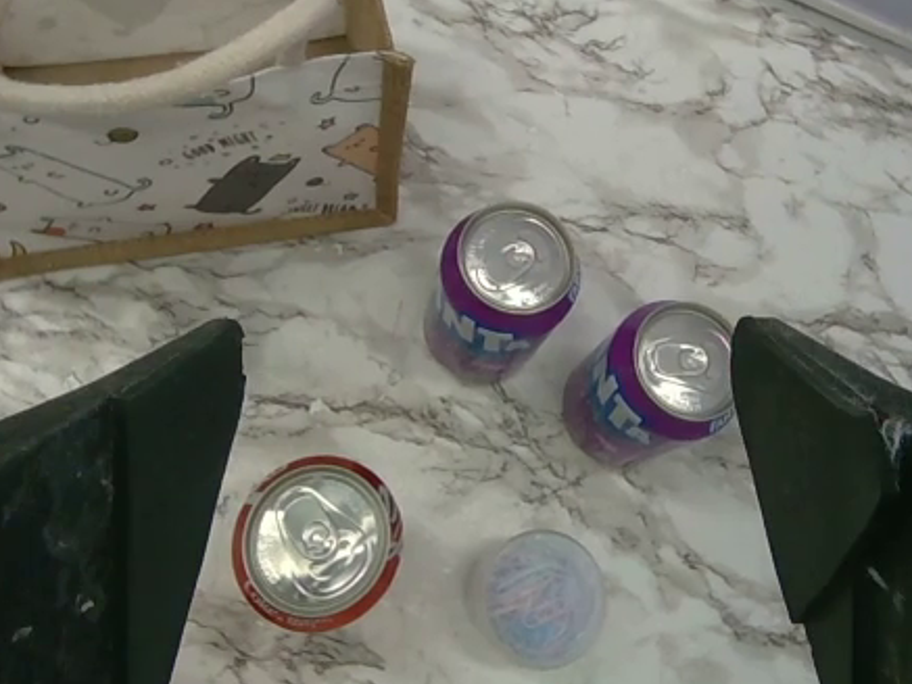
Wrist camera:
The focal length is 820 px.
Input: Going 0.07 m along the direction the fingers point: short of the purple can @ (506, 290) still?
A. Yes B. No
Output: A
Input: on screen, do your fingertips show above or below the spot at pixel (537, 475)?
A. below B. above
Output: B
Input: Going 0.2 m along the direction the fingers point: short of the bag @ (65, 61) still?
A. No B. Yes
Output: B
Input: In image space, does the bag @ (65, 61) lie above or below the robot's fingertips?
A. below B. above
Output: B
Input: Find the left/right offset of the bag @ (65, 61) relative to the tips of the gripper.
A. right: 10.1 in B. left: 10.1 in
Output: B
